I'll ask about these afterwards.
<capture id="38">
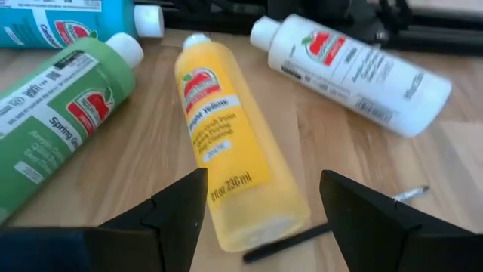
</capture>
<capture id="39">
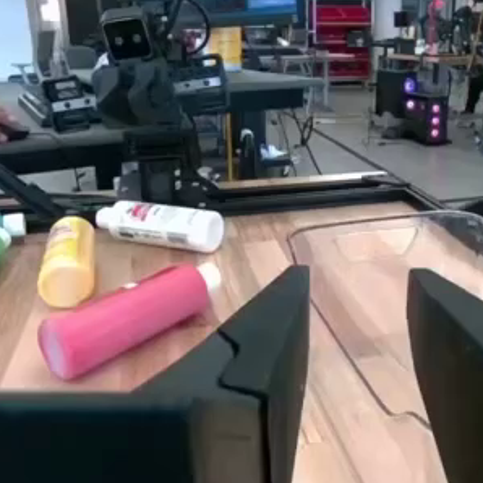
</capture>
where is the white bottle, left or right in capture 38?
right
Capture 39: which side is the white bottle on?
left
